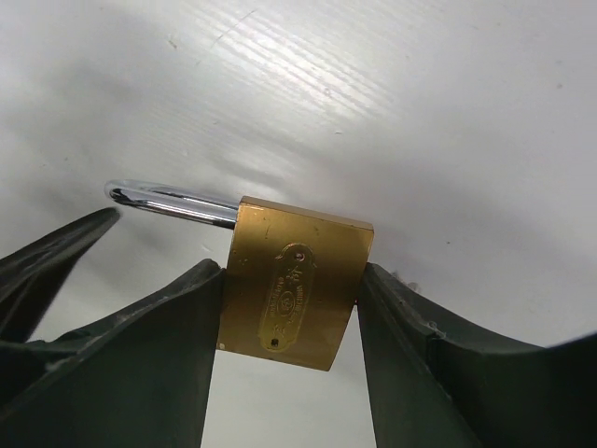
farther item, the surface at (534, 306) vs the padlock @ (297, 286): The surface at (534, 306)
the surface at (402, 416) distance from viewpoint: 0.09 m
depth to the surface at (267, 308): 0.14 m
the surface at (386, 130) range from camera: 0.21 m
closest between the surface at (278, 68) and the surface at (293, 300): The surface at (293, 300)
